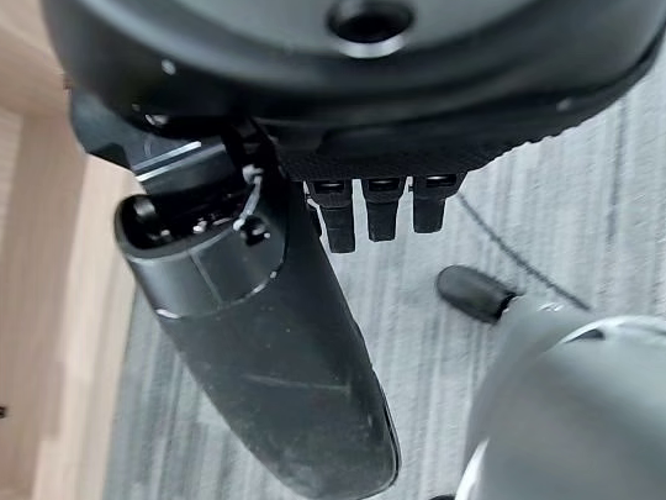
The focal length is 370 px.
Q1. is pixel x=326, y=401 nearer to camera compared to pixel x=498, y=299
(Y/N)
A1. Y

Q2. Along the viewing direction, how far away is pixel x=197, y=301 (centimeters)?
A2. Close to 6.8 cm.

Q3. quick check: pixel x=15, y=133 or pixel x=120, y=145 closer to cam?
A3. Pixel x=120, y=145, it seems.

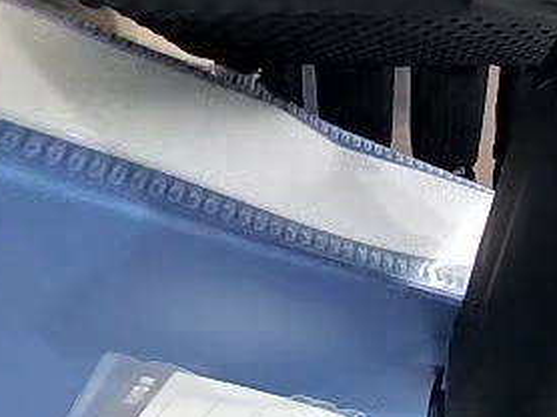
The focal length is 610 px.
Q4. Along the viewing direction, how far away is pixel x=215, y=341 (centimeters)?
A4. Close to 10.6 cm.

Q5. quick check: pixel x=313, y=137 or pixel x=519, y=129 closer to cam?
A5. Pixel x=519, y=129, it seems.

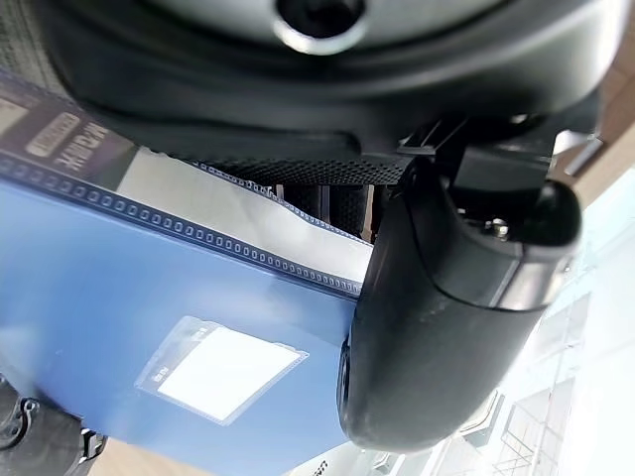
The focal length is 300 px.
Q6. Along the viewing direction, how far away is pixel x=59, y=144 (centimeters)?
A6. Close to 7.9 cm.

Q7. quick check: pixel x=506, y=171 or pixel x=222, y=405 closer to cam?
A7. Pixel x=506, y=171, it seems.

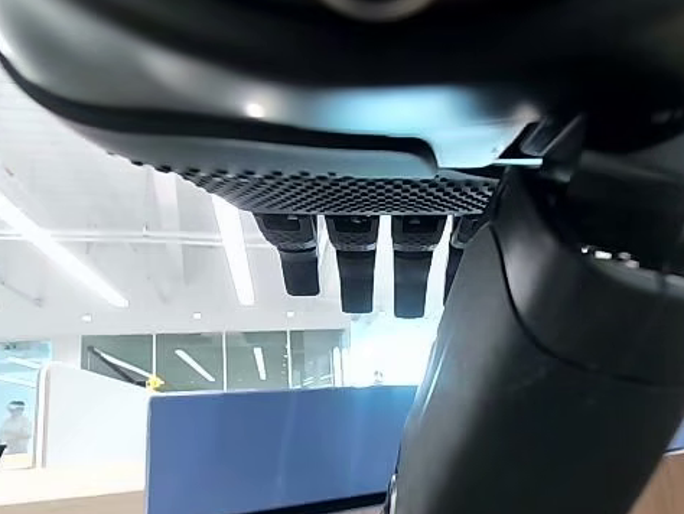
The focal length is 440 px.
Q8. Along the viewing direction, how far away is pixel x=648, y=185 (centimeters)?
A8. Close to 5.3 cm.

